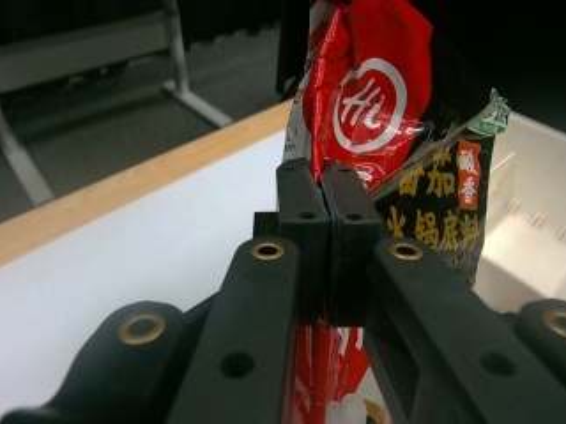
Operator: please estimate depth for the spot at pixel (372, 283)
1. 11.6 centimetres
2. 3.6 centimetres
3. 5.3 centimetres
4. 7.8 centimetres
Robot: 4
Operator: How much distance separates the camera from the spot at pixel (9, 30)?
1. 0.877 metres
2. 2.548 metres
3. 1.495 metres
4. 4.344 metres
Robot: 3
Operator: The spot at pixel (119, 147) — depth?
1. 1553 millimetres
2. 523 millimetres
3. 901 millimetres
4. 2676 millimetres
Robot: 1
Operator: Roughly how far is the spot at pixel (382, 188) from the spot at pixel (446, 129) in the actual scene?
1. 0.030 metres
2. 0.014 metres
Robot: 1
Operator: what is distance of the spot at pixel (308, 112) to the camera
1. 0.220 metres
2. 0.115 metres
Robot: 2
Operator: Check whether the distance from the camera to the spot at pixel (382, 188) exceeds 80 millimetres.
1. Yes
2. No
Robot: 1
